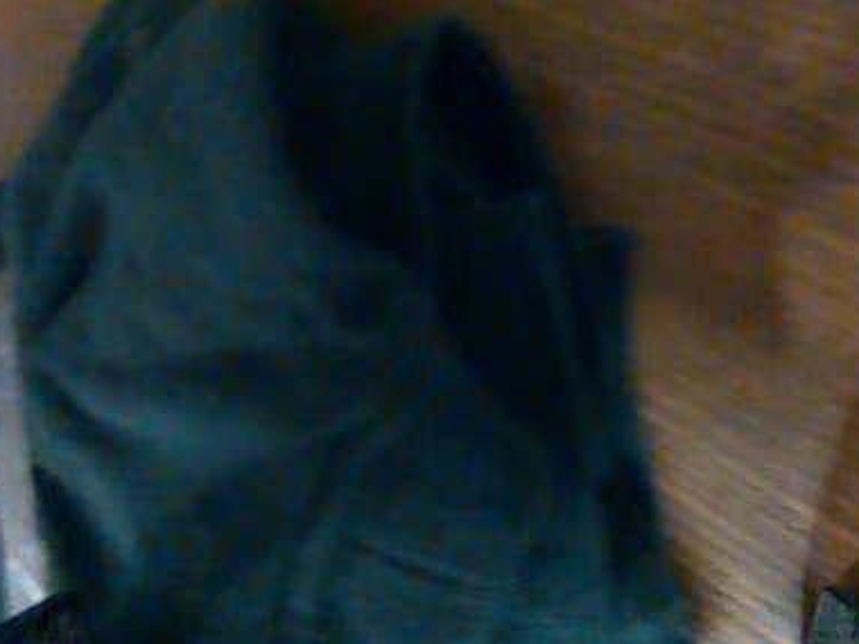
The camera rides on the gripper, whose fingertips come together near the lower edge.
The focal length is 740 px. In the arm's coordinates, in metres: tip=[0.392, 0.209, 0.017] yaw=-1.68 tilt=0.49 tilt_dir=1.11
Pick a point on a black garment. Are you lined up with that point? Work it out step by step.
Black garment: at (337, 462)
Spot straight below the gripper: (453, 627)
Offset right in the image ≈ -0.015 m
Offset up in the image ≈ 0.021 m
Image right, in the arm's axes = (cos(yaw), sin(yaw)) = (cos(-1.68), sin(-1.68)) = (-0.109, -0.994)
Image up, in the arm's axes = (-sin(yaw), cos(yaw)) = (0.994, -0.109)
Move = offset right × image right + offset up × image up = -0.015 × (-0.109, -0.994) + 0.021 × (0.994, -0.109) = (0.023, 0.013) m
Goal = tip + move = (0.392, 0.209) + (0.023, 0.013) = (0.415, 0.222) m
Length of the move = √(0.023² + 0.013²) = 0.026 m
Lined up (within 0.02 m)? 0.026 ≥ 0.02, so no
